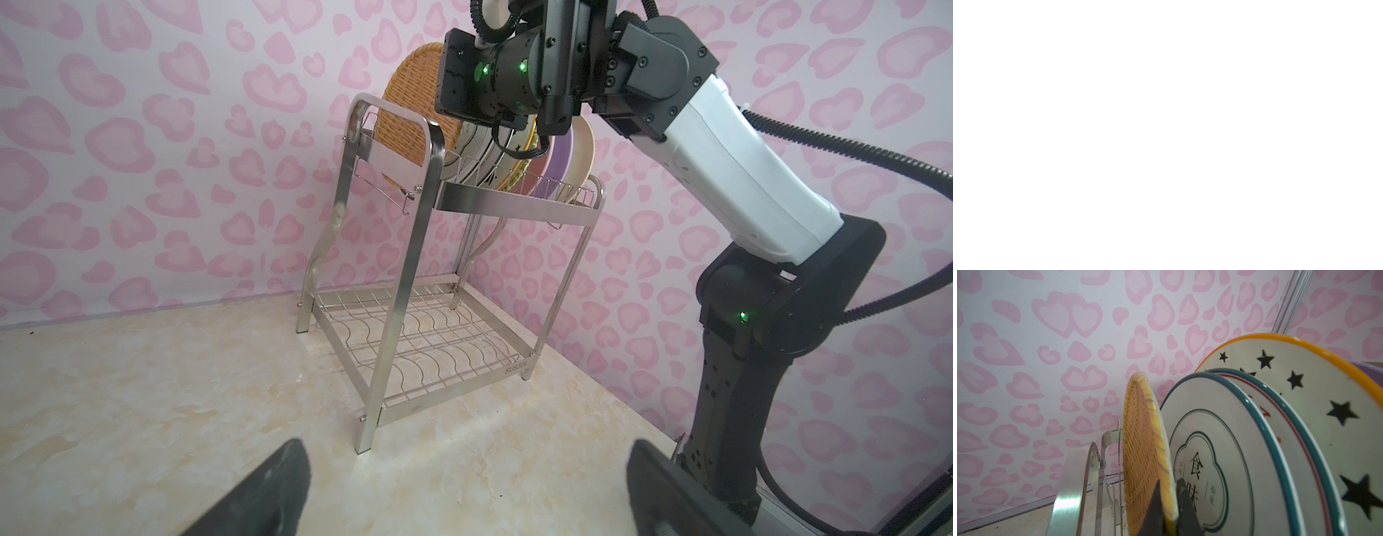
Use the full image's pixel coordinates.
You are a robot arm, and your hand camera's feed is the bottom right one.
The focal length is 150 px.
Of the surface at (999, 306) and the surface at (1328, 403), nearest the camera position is the surface at (1328, 403).
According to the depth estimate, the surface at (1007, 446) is 37.9 cm from the camera.
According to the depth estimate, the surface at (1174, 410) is 18.0 cm from the camera.
